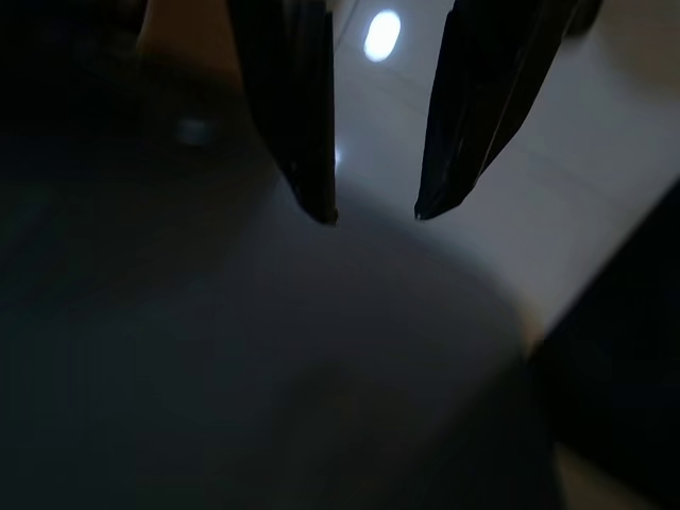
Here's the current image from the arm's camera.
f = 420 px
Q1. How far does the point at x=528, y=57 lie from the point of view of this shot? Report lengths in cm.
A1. The camera is 6.6 cm from the point at x=528, y=57.

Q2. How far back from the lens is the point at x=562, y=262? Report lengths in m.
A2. Depth: 0.830 m.

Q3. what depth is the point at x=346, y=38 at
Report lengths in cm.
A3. Estimated at 74.3 cm.

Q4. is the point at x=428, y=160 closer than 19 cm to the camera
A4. yes

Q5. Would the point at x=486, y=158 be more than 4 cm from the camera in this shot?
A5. yes

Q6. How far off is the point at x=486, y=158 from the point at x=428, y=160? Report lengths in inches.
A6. Roughly 0.8 in in a straight line.

